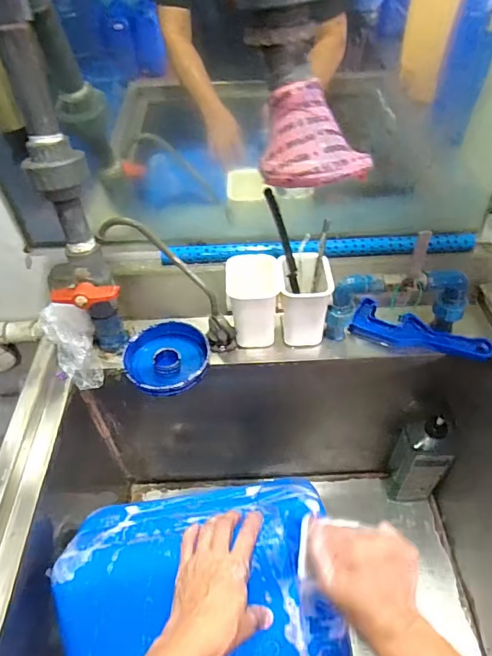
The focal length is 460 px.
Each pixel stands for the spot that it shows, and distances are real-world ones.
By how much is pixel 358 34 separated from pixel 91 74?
1213 mm

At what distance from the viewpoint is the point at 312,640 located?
0.491 meters

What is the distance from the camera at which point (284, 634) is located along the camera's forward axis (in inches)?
19.18

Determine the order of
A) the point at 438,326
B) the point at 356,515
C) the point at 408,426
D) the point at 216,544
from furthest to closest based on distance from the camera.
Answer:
1. the point at 356,515
2. the point at 408,426
3. the point at 438,326
4. the point at 216,544

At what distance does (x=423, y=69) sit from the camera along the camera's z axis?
1.568 metres

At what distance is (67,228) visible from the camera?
566mm

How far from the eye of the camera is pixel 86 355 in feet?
2.141

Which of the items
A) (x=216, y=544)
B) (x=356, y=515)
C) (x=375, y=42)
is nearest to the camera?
(x=216, y=544)

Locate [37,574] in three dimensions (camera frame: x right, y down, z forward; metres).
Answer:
(-0.246, 0.290, 0.536)

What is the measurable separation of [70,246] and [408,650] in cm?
55.6

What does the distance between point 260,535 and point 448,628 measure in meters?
0.479

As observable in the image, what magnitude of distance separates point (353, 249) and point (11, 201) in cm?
51.8

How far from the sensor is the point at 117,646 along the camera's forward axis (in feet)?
1.584

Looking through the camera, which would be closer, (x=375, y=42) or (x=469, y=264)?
(x=469, y=264)

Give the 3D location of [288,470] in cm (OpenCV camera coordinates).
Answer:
(8.2, 27.7, 88.6)

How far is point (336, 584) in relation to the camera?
39.6cm

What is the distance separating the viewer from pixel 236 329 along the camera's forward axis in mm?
654

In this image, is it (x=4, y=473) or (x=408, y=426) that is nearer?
(x=4, y=473)

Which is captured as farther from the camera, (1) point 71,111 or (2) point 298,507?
(1) point 71,111

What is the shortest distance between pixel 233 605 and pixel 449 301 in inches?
18.77

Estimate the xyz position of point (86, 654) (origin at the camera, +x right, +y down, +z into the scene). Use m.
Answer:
(-0.172, 0.353, 0.491)

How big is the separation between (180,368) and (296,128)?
0.457 meters

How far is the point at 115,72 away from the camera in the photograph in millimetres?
2143
